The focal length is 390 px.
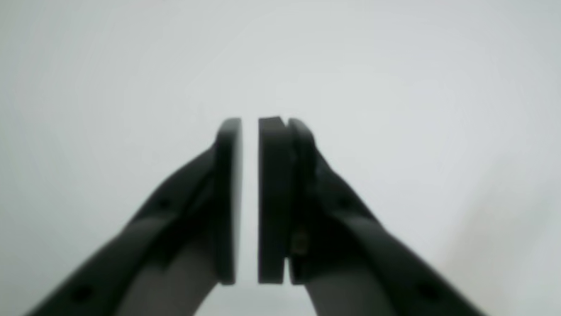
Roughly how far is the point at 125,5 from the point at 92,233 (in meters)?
0.342

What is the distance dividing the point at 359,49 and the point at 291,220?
1.705 ft

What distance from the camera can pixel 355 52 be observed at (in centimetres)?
57.6

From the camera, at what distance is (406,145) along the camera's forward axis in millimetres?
635

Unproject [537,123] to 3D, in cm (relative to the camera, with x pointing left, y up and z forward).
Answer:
(-42.8, 5.8, 66.3)

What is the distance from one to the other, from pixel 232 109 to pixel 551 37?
1.659 feet

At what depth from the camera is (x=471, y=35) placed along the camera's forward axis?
59.6 cm

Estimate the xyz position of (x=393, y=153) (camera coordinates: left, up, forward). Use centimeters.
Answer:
(-18.3, 0.8, 63.6)

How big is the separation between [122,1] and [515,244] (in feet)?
2.571

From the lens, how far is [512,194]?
70.0 centimetres

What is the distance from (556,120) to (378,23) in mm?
361

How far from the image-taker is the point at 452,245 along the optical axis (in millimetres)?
714

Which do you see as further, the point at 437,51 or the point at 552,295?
the point at 552,295

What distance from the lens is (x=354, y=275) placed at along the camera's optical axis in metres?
0.076

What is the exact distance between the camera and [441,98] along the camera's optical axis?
2.036 feet

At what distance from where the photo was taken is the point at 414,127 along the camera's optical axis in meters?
0.629

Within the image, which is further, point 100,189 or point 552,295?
point 552,295

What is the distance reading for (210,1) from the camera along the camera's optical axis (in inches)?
20.47

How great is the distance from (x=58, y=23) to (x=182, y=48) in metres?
0.162

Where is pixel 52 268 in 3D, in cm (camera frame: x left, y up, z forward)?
(36.4, -17.6, 59.1)

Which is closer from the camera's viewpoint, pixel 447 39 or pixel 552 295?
pixel 447 39
